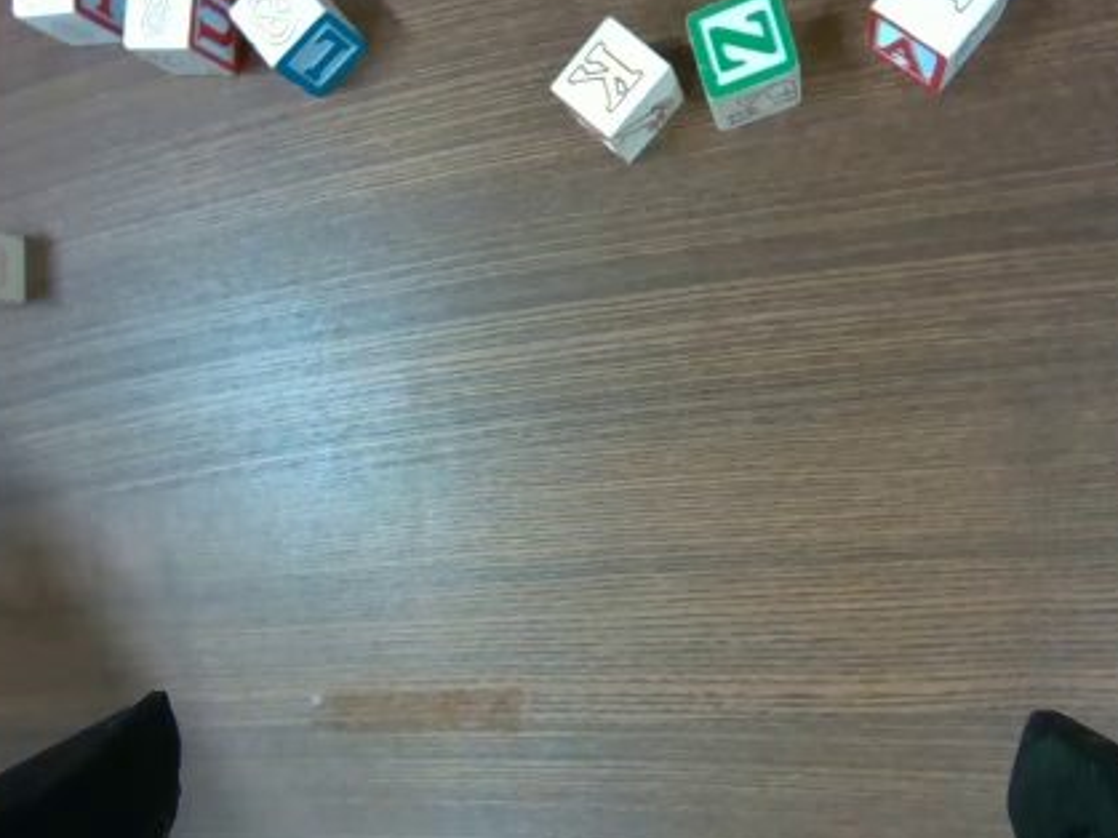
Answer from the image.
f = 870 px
Calculate the distance from the green cube located at (743, 28) to the cream cube located at (617, 86).
1.7 inches
the cream cube located at (617, 86), width
1.5 inches
